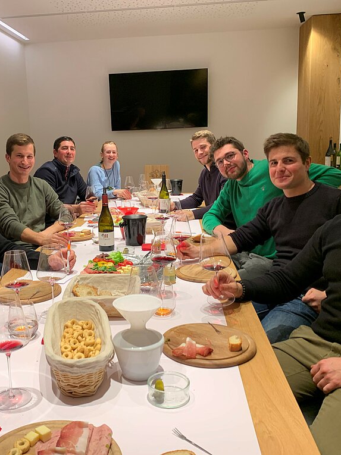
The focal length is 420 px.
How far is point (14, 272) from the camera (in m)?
1.42
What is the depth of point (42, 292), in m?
1.52
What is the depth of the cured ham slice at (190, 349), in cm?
110.3
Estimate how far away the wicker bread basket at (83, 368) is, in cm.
93.1
